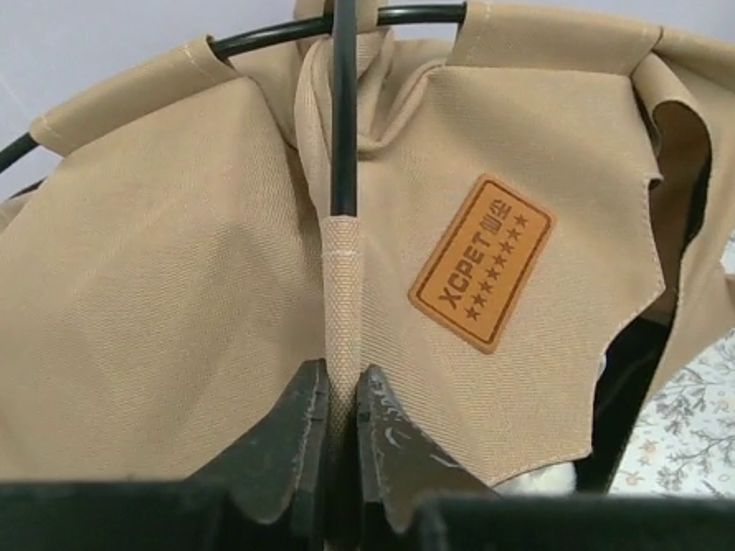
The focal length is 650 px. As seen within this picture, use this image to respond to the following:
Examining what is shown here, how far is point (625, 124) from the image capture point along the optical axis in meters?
0.23

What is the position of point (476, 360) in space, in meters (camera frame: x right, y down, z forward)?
(0.033, 0.026, 0.196)

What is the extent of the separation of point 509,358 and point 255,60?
0.13 meters

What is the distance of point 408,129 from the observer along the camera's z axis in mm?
223

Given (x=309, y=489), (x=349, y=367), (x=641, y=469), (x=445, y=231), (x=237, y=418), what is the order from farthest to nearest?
(x=641, y=469)
(x=445, y=231)
(x=237, y=418)
(x=349, y=367)
(x=309, y=489)

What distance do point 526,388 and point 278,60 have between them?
0.427ft

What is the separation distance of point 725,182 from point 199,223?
18.3 cm

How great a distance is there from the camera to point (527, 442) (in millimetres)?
188

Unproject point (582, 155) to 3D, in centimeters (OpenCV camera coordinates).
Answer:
(7.4, -4.1, 22.4)

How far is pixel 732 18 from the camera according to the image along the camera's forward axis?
2.109 feet

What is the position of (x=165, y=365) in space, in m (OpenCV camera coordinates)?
(-0.060, 0.027, 0.190)

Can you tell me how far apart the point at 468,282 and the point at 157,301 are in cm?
9.7

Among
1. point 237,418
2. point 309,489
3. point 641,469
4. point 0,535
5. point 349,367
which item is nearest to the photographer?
point 0,535

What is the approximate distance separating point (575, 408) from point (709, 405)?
1.749 feet

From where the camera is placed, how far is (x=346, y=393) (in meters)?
0.12

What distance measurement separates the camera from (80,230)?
0.684 ft

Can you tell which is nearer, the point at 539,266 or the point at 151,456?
the point at 151,456

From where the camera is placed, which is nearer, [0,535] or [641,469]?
[0,535]

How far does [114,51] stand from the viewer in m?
0.52

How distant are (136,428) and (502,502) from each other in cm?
17.5

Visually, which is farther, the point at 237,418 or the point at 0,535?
the point at 237,418

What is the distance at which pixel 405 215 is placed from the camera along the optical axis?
21.2 cm

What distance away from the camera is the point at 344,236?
0.459 ft
